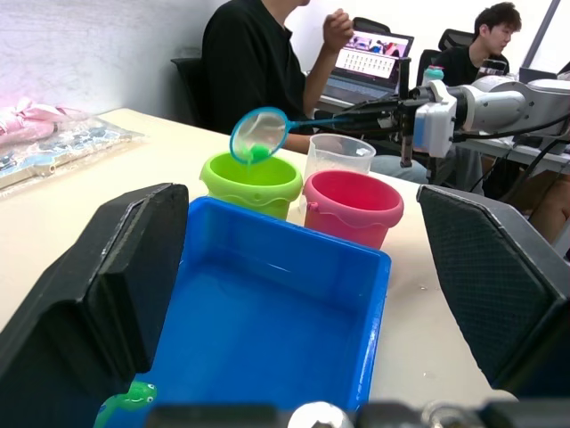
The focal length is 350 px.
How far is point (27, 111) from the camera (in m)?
0.558
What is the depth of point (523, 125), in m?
0.381
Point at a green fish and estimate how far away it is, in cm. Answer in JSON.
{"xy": [141, 394], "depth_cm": 21.9}
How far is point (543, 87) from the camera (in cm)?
36.7
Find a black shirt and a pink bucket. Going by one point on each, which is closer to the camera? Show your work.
Black shirt: at (252, 69), depth ≈ 93.4 cm
Pink bucket: at (347, 211), depth ≈ 35.2 cm
Comparison: 35.2 < 93.4
Closer: pink bucket
